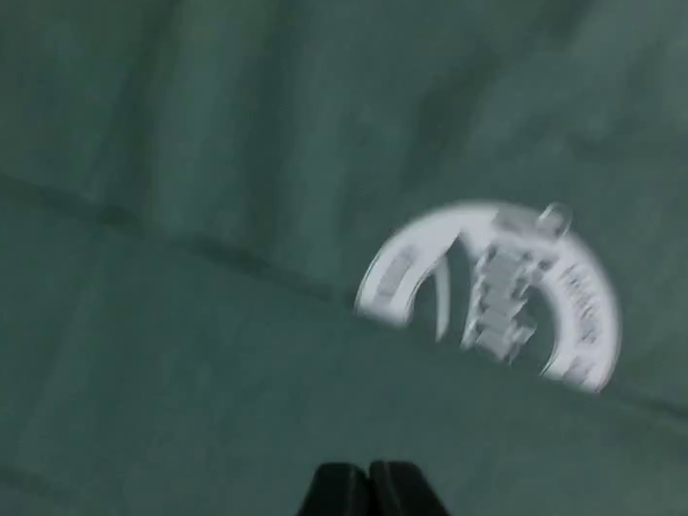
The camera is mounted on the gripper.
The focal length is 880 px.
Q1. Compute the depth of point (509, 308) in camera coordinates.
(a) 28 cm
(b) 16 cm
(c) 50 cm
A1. (a)

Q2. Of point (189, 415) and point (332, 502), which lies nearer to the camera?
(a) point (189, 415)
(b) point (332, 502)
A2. (b)

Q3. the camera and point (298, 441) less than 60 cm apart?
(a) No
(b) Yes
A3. (b)

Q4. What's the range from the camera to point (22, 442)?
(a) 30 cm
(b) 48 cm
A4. (a)

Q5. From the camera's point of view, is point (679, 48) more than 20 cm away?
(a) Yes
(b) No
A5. (a)

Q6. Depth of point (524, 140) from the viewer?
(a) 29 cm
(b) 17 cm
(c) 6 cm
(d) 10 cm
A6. (a)

